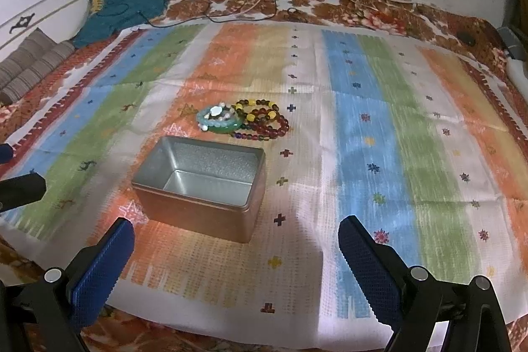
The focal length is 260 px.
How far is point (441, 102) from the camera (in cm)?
46.6
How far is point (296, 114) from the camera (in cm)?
45.0
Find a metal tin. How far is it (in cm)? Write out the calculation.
Location: (202, 186)
Edge pixels: (188, 229), (208, 141)
Size in pixels = sqrt((208 - 188)^2 + (229 - 141)^2) = 90 px
Actual size ≈ 11.3 cm
Distance from the camera = focal length * actual size / size in pixels = 260 * 11.3 / 90 = 32.6 cm
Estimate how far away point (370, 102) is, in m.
0.459
